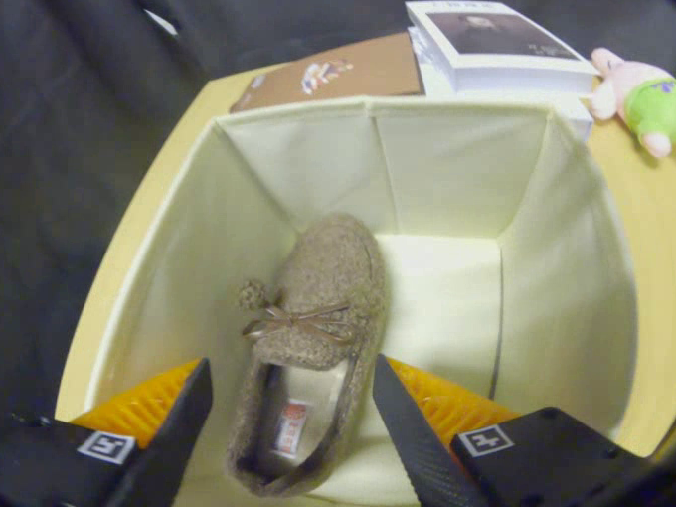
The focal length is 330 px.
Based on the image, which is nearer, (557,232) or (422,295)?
(557,232)

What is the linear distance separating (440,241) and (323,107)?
158mm

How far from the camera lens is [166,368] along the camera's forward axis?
0.431 feet

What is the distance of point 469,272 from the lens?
0.797ft

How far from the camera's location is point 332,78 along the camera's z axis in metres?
0.355

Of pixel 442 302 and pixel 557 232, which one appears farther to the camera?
pixel 442 302

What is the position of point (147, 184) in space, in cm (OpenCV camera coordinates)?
(-32.1, -13.4, 47.6)

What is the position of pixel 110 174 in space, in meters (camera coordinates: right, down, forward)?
(-0.434, -0.174, 0.501)

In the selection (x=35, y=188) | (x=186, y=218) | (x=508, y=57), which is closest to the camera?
(x=186, y=218)

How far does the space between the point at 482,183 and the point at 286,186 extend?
0.434 feet

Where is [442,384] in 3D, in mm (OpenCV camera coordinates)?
(42, 59, 114)

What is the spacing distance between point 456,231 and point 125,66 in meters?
0.727

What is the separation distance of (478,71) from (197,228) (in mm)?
286

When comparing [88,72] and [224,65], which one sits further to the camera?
[224,65]

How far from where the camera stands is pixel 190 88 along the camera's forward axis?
2.148 ft

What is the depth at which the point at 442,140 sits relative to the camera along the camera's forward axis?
15.9 cm

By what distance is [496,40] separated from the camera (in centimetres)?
25.4

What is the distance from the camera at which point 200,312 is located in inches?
6.29

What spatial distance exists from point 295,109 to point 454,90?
0.648 feet

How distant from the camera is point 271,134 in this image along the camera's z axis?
0.584 ft

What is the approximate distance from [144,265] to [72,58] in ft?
2.088

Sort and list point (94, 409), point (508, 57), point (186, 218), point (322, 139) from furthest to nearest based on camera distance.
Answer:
point (508, 57)
point (322, 139)
point (186, 218)
point (94, 409)

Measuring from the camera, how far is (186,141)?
1.645 ft
